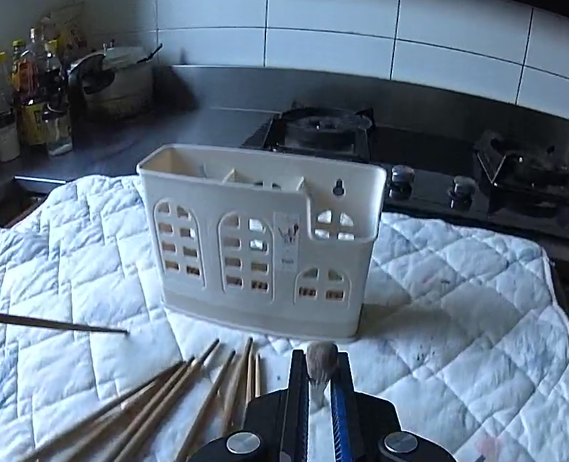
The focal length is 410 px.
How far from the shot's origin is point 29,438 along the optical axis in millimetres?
245

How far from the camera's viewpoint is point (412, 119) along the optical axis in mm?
975

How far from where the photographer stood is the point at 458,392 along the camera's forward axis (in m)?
0.300

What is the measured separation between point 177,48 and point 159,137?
35.6cm

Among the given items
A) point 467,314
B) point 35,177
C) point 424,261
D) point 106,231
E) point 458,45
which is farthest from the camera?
point 458,45

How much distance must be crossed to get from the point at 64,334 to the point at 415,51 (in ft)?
3.100

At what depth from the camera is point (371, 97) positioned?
3.215 ft

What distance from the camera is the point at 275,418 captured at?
87mm

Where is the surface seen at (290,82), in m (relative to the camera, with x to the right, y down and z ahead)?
(0.012, -0.383, 1.017)

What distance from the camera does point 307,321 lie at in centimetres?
34.7

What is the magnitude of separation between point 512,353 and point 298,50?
89.7cm

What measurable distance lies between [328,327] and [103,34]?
1186 mm

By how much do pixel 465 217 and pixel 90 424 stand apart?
0.576 meters

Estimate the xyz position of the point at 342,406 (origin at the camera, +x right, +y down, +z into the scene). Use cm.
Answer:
(1.3, 4.2, 9.1)

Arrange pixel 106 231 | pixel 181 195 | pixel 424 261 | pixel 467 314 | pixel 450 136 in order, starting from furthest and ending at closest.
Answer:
1. pixel 450 136
2. pixel 106 231
3. pixel 424 261
4. pixel 467 314
5. pixel 181 195

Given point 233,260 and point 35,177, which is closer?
point 233,260

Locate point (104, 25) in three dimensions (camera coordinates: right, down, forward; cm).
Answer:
(-56.3, -63.9, 107.7)

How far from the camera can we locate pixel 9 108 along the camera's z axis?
818mm

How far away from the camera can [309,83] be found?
1.007 m

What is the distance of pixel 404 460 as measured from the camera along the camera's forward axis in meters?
0.069

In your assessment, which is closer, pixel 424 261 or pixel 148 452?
pixel 148 452

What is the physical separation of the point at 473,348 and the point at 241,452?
0.333 metres

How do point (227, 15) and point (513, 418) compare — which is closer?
point (513, 418)
